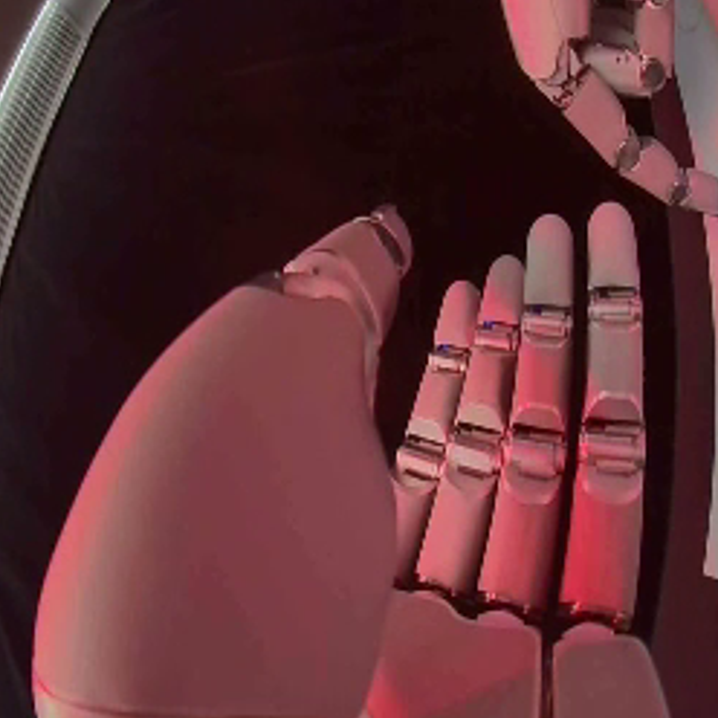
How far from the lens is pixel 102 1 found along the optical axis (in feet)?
3.77

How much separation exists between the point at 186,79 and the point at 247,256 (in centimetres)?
54.0

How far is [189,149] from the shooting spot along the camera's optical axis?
2.764ft

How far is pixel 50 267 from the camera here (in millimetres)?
899

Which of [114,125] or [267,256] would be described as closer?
[267,256]

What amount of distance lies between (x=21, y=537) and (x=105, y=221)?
2.332 feet

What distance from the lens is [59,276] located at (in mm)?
880

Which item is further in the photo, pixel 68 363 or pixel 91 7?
pixel 91 7

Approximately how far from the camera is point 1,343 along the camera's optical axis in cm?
90.2

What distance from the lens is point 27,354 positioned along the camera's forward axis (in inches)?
33.83

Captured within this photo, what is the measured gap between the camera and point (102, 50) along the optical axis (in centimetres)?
108.4

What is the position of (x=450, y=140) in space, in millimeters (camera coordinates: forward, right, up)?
(690, 174, 328)

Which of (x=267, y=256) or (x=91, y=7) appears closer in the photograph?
(x=267, y=256)

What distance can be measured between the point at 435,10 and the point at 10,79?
55.56 inches

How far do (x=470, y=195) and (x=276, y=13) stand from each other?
0.69 m

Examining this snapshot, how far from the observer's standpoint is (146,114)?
919 millimetres

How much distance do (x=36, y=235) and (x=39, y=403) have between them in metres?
0.46

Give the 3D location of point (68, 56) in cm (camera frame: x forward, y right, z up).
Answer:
(108.2, -110.5, 94.2)

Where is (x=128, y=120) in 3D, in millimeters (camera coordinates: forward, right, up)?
(937, -658, 557)

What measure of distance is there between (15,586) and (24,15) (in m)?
1.56

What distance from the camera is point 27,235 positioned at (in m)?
0.97
